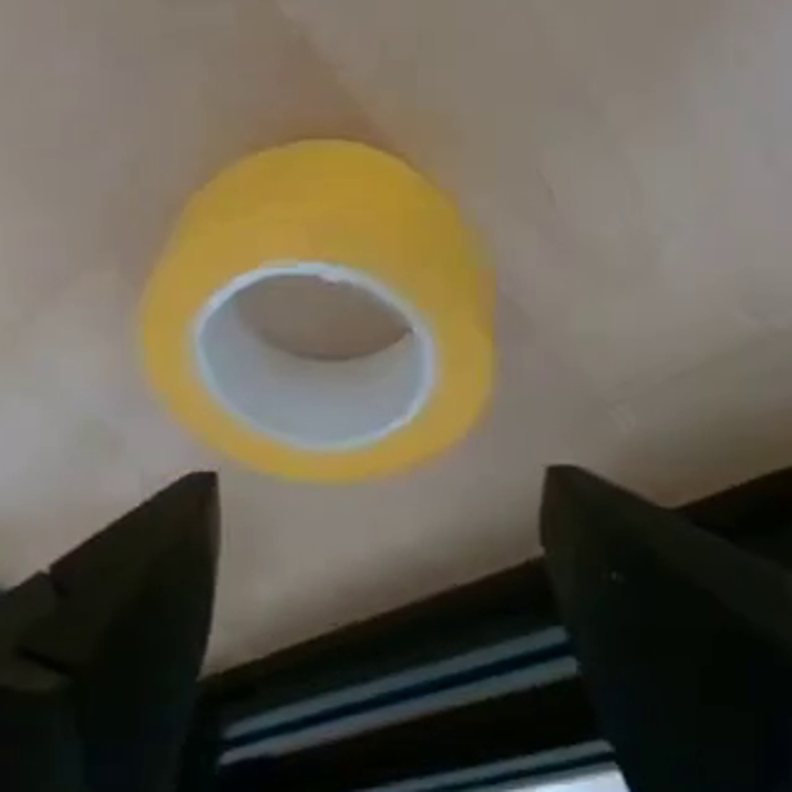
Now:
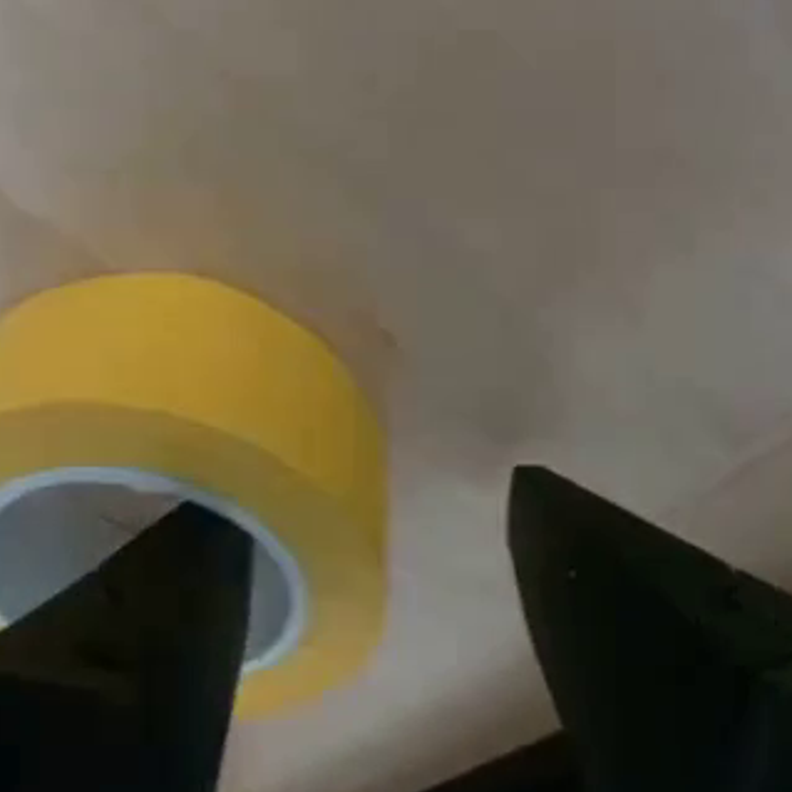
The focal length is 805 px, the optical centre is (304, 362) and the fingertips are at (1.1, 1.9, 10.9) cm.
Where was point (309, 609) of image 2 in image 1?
[436, 378]
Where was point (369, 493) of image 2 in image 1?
[483, 295]
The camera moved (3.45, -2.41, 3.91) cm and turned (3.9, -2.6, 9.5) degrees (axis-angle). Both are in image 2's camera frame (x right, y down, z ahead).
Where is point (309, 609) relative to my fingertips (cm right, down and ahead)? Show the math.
Same point in image 1: (436, 378)
Lens distortion: small
Without the rotation = (436, 378) rotated by (-3.9, 2.6, -9.5) degrees = (479, 408)
Disparity in y = 408 - 609 = -201 px
Pixels from centre = 408 - 362 = 46 px
Depth = (focal length * move down - pixels from centre * move ahead) / disparity = (805 * (-2.41) - 46 * 3.91) / (-201) = (-1940.05 - 179.86) / (-201) = -2119.91 / (-201) = 10.5 cm
Right of the camera = (x - centre x) * depth / focal length = (309 - 304) * 10.5 / 805 = 0.1 cm
Down from the camera = (y - centre y) * depth / focal length = (609 - 362) * 10.5 / 805 = 3.2 cm
From the fingertips = (right, down, depth) - fingertips = (0.1, 3.2, 10.5) - (1.1, 1.9, 10.9) = (-1.0, 1.3, -0.4) cm
Is that point where the fingertips would close? maybe
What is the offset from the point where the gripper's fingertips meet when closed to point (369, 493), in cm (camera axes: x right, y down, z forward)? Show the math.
Same point in image 1: (483, 295)
Lens distortion: small
Without the rotation = (483, 295) rotated by (-3.9, 2.6, -9.5) degrees = (512, 317)
Disparity in y = 317 - 493 = -176 px
Pixels from centre = 317 - 362 = -45 px
Depth = (focal length * move down - pixels from centre * move ahead) / disparity = (805 * (-2.41) - (-45) * 3.91) / (-176) = (-1940.05 - (-175.95)) / (-176) = -1764.1 / (-176) = 10.0 cm
Right of the camera = (x - centre x) * depth / focal length = (369 - 304) * 10.0 / 805 = 0.8 cm
Down from the camera = (y - centre y) * depth / focal length = (493 - 362) * 10.0 / 805 = 1.6 cm
From the fingertips = (right, down, depth) - fingertips = (0.8, 1.6, 10.0) - (1.1, 1.9, 10.9) = (-0.3, -0.3, -0.9) cm
Is that point where the fingertips would close? yes
